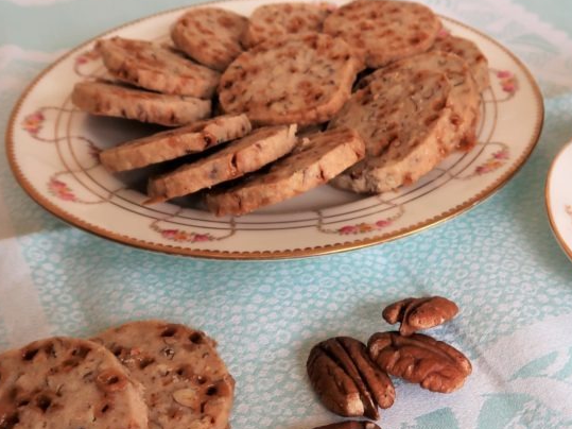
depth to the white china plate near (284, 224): 334 millimetres.
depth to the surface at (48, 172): 359 millimetres.
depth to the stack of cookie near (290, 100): 392 millimetres.
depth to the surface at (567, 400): 296 millimetres.
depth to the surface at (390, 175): 349 millimetres.
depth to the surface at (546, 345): 314 millimetres.
